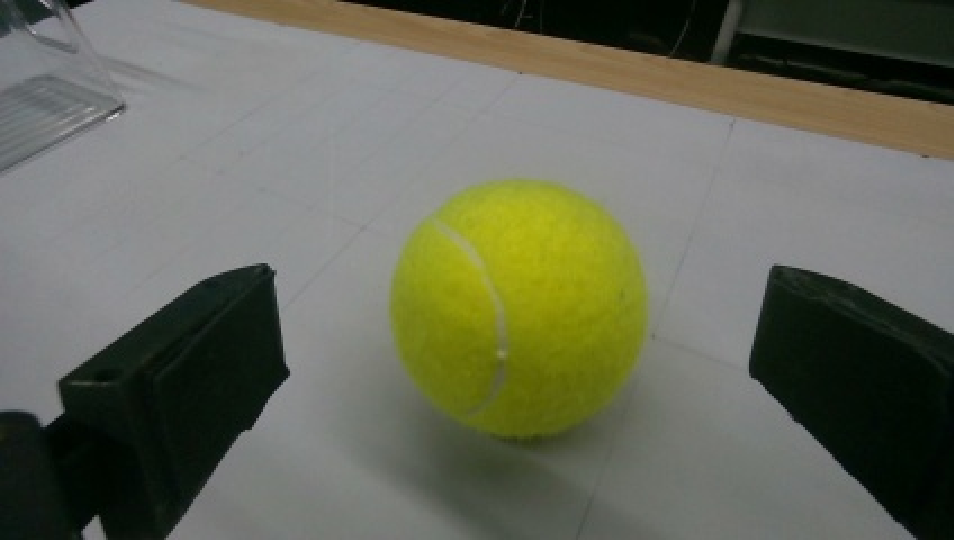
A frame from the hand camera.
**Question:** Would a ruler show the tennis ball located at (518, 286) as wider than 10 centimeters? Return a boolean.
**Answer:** False

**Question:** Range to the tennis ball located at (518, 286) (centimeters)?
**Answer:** 10.0

